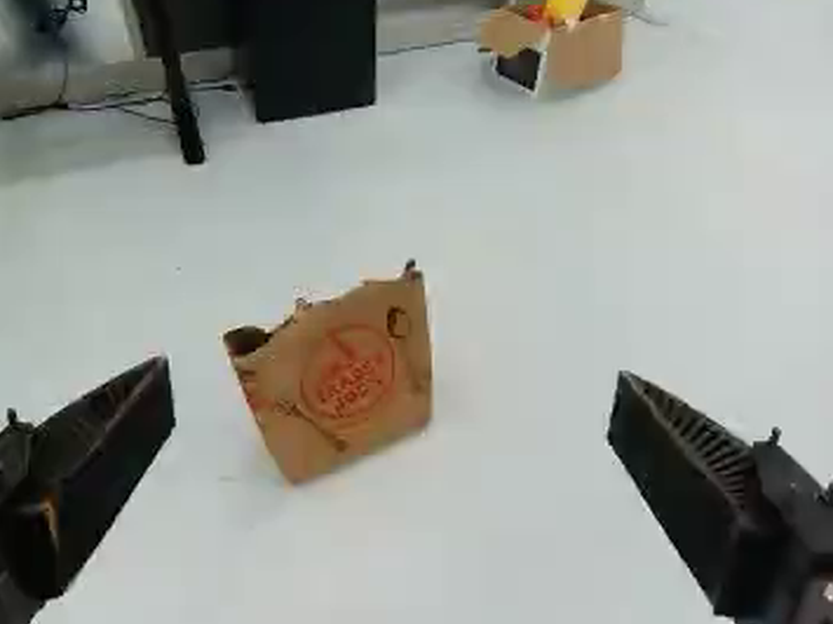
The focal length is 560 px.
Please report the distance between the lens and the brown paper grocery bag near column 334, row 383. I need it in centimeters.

92.7cm.

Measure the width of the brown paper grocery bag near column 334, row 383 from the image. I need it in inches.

12.4in.

